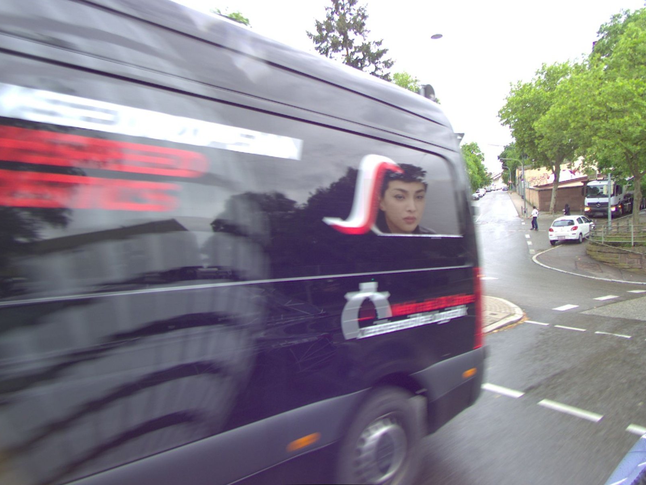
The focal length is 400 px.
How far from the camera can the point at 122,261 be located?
1428 mm

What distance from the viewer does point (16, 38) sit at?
52.7 inches

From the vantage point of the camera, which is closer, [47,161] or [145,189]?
[47,161]

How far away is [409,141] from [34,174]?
189cm

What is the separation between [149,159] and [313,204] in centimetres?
76

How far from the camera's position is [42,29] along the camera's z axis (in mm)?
1365

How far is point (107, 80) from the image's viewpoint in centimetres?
149

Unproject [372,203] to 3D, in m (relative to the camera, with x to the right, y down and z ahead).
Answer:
(0.27, -0.21, 2.18)

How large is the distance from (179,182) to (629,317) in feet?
30.7

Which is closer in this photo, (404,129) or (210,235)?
(210,235)

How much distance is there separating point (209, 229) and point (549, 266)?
19458mm

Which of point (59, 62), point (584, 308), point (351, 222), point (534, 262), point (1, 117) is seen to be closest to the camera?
point (1, 117)

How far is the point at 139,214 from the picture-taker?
1.47m

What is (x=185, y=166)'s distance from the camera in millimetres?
1556

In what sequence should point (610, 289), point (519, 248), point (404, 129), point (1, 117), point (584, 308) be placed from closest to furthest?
point (1, 117)
point (404, 129)
point (584, 308)
point (610, 289)
point (519, 248)

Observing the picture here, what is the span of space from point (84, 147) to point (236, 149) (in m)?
0.55

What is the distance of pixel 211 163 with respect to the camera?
1.74m

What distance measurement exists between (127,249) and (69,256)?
0.63ft

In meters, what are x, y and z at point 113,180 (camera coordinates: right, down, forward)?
(-0.76, -0.22, 1.48)

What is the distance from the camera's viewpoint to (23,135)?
1.28 meters

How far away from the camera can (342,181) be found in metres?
2.08

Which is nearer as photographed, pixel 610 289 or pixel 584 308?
pixel 584 308

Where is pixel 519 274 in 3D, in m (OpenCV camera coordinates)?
(7.67, 1.20, 15.51)
